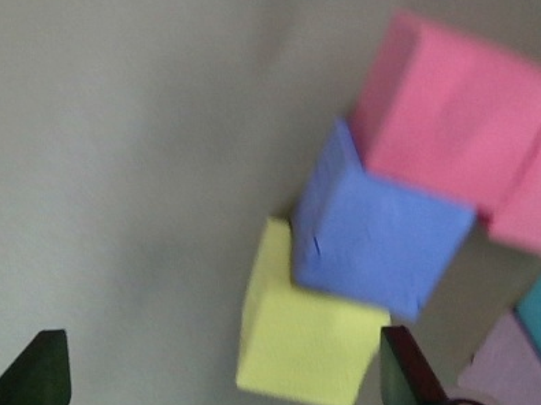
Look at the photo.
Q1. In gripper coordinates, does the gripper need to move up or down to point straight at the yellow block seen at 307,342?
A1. Down.

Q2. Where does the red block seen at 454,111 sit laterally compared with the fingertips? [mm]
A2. Right: 83 millimetres.

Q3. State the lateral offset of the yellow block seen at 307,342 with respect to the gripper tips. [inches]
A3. Right: 1.3 inches.

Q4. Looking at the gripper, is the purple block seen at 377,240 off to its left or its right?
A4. Right.

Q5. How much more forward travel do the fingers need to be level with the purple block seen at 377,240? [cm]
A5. Roughly 5.8 centimetres.

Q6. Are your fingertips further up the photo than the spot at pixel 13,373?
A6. Yes.

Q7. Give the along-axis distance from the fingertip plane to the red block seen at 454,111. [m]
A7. Roughly 0.041 metres.

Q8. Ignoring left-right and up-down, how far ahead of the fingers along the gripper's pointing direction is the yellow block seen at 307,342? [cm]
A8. Roughly 6.9 centimetres.

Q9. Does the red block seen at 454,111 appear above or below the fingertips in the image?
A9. Above.

